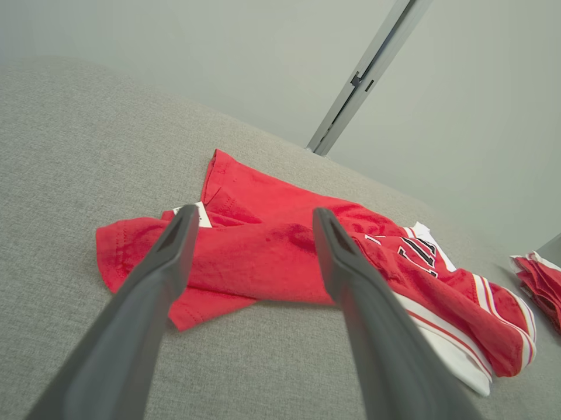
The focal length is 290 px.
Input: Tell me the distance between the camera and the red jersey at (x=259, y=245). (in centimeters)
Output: 22.8
